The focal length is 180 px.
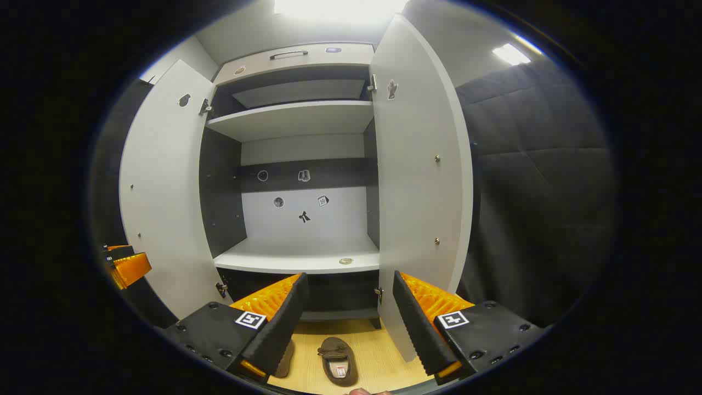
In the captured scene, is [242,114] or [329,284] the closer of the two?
[242,114]

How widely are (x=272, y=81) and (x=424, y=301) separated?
2.373ft

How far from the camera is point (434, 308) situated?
8.1 centimetres

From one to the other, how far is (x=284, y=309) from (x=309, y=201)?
0.592m

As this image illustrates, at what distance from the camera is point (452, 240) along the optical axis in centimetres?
14.3

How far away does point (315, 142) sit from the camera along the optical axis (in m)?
0.640

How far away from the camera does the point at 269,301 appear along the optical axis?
0.089m

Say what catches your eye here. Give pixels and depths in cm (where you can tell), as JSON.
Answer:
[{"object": "white shoe cabinet", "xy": [296, 118], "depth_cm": 44.5}, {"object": "brown shoe", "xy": [339, 359]}]

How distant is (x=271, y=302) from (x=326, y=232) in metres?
0.591

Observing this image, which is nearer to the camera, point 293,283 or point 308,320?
point 293,283

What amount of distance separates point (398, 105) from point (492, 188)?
81.8cm

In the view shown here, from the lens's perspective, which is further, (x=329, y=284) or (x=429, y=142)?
(x=329, y=284)

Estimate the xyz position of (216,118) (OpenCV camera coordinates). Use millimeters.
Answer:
(-390, -272, 336)

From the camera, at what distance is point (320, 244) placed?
554 mm

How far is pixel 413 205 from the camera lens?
0.742 ft

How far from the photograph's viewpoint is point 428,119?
0.165 m

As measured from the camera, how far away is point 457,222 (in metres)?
0.138

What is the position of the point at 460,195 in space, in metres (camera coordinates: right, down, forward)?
(0.094, -0.006, 0.132)
